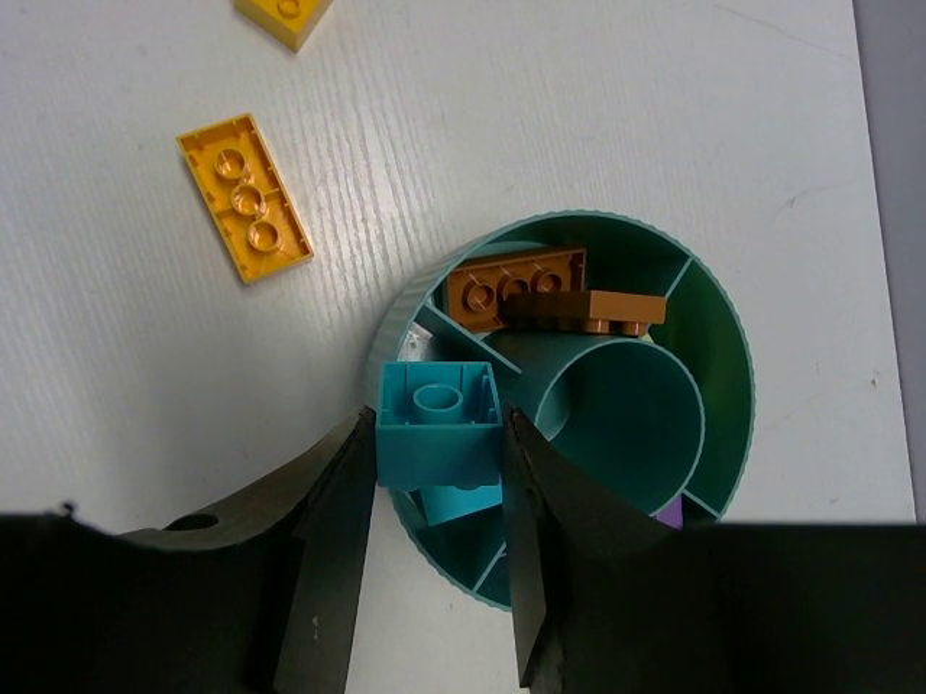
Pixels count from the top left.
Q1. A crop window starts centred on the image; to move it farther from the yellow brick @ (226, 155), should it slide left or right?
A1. Right

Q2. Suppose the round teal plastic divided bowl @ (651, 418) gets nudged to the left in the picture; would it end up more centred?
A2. Yes

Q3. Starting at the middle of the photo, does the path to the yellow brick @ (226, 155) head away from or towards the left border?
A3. Towards

